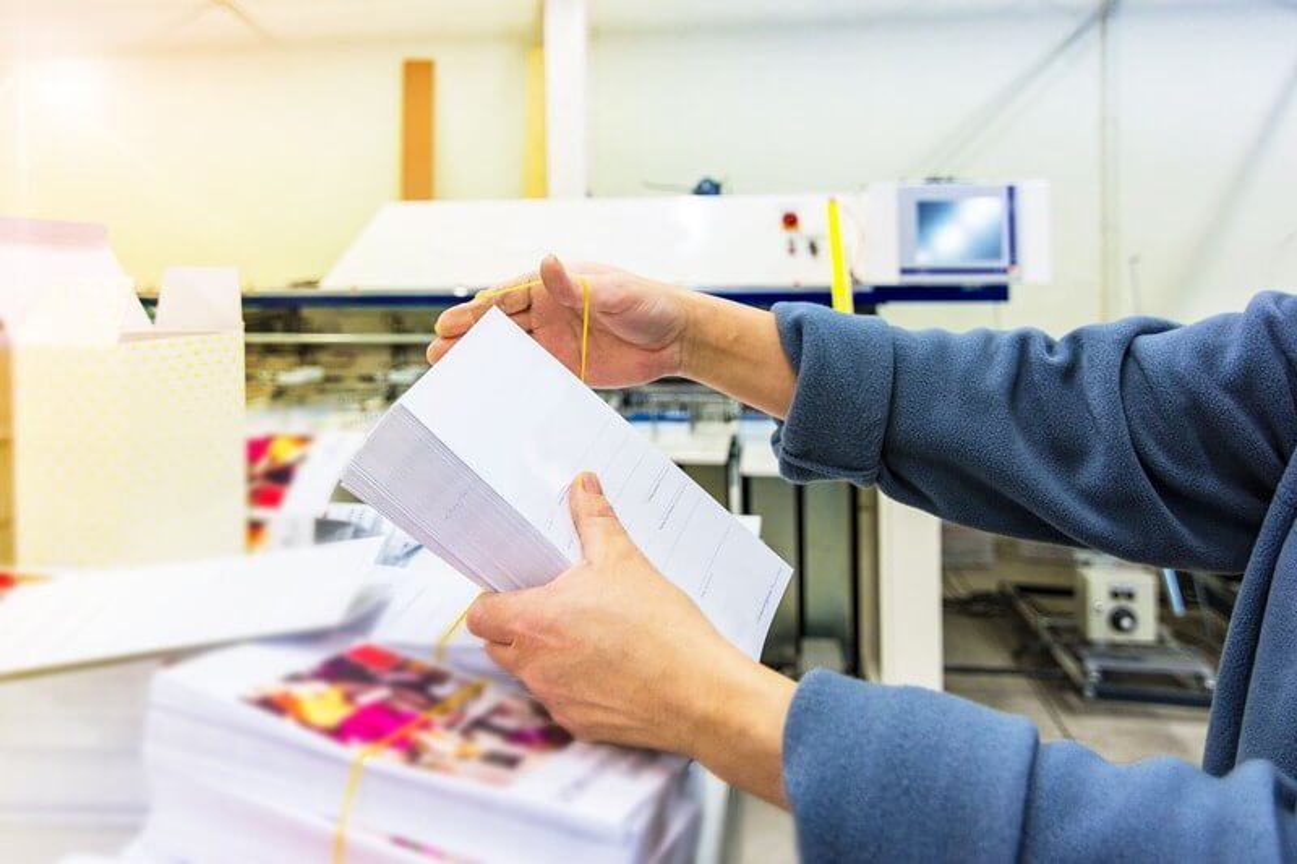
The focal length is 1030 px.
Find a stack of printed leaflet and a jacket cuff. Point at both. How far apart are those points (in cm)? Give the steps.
Stack of printed leaflet: at (524, 469), depth ≈ 51.3 cm
Jacket cuff: at (903, 774), depth ≈ 47.0 cm
Difference in the image plane ≈ 22.5 cm
Depth difference = 51.3 - 47.0 = 4.3 cm
Straight-line distance = sqrt(difference in the image plane^2 + depth difference^2) = sqrt(22.5^2 + 4.3^2) = 22.9 cm
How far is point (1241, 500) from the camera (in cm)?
69.7
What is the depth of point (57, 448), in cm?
40.2
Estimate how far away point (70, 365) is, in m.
0.411
